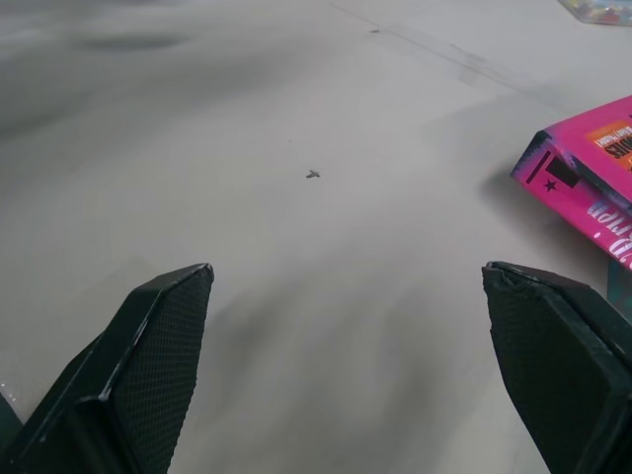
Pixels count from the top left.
Is the surface at (493, 294) or is the surface at (170, 347) the farther one from the camera? -> The surface at (493, 294)
Can you tell me which is farther away, the surface at (558, 202) or the surface at (542, 417)? -> The surface at (558, 202)
how far is the surface at (558, 202) from the surface at (621, 413) in real life -> 151 mm
Need to know if the surface at (621, 413) is further from the camera than the surface at (623, 182). -> No
Depth to the surface at (278, 380), please. -> 128 mm
How far apart are the surface at (278, 380) and the surface at (623, 182) in real space, point to point? -> 167 mm
